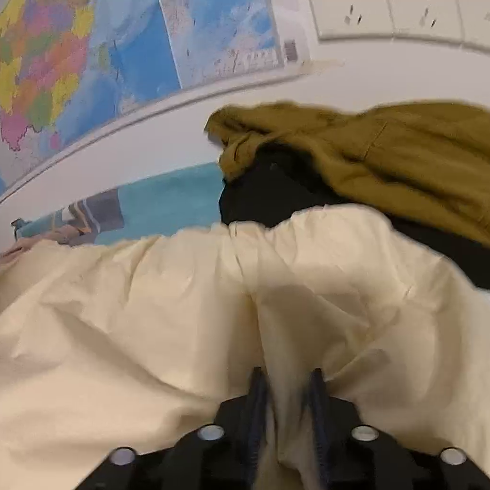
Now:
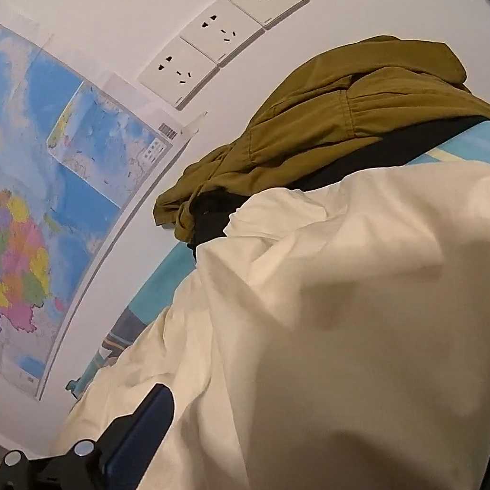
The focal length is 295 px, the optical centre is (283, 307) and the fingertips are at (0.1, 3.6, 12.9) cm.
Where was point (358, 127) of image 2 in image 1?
out of view
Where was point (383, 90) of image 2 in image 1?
out of view
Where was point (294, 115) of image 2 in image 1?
[444, 152]
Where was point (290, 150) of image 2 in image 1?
[413, 182]
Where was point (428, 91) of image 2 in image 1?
out of view
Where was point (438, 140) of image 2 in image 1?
out of view
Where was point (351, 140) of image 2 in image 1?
[475, 226]
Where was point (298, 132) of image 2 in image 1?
[438, 173]
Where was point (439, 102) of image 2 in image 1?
out of view
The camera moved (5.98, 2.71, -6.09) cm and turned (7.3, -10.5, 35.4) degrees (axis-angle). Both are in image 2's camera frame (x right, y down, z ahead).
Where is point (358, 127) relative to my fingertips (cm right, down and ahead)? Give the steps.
In image 1: out of view, so can't triangulate
Estimated depth ≈ 21.5 cm
Right of the camera ≈ 6.5 cm
Down from the camera ≈ -15.5 cm
Offset = (right, down, depth) - fingertips = (6.5, -15.5, 21.5) - (0.1, 3.6, 12.9) = (6.4, -19.1, 8.6) cm
Would the fingertips close on that exact spot? no
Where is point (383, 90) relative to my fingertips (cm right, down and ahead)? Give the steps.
In image 1: out of view, so can't triangulate
Estimated depth ≈ 20.5 cm
Right of the camera ≈ 9.2 cm
Down from the camera ≈ -20.0 cm
Offset = (right, down, depth) - fingertips = (9.2, -20.0, 20.5) - (0.1, 3.6, 12.9) = (9.1, -23.6, 7.6) cm
Would the fingertips close on that exact spot? no
